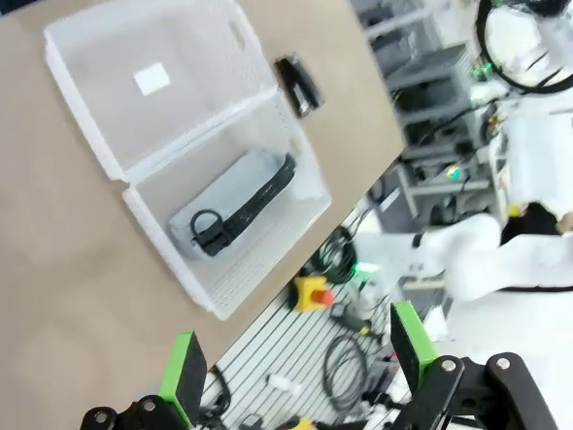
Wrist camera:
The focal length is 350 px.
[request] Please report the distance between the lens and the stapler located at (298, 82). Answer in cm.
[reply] 62.8
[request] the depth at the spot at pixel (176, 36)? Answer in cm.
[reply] 48.2
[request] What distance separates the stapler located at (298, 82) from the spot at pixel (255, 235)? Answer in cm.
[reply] 29.3
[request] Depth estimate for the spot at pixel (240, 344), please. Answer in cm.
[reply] 70.8
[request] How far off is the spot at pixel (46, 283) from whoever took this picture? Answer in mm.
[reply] 349
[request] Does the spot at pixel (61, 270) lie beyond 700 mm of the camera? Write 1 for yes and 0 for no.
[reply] 0
